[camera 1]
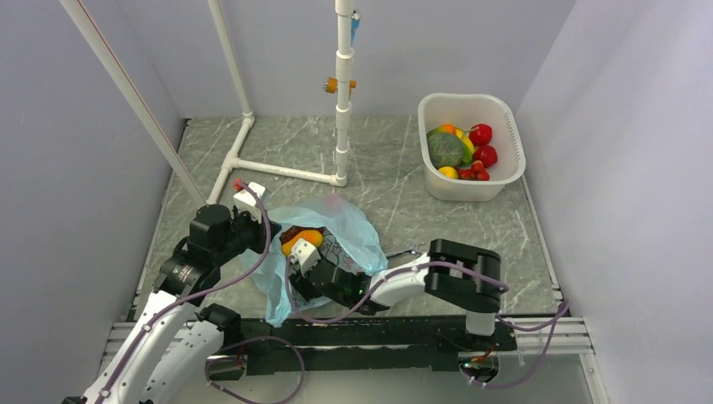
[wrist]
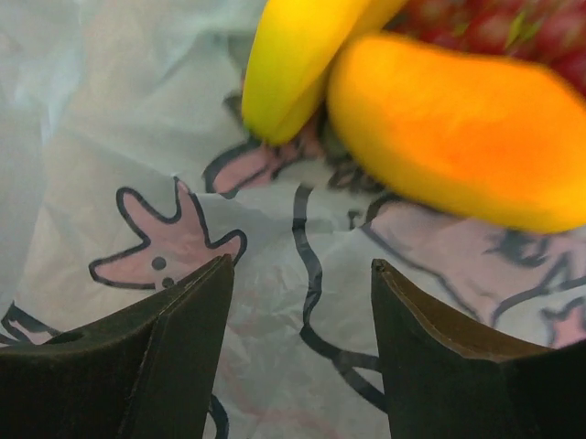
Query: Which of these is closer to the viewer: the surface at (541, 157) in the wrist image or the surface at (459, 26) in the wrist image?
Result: The surface at (541, 157) in the wrist image
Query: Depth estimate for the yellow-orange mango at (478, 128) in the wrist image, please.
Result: 13.8 cm
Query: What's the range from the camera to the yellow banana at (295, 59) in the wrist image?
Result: 14.3 cm
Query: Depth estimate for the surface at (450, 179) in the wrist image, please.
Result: 14.4 cm
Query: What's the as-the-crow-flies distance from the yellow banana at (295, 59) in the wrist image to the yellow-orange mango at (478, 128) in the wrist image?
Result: 7.0 cm
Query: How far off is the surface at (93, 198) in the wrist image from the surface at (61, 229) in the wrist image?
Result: 2.0 cm
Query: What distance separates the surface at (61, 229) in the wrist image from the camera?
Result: 18.6 cm
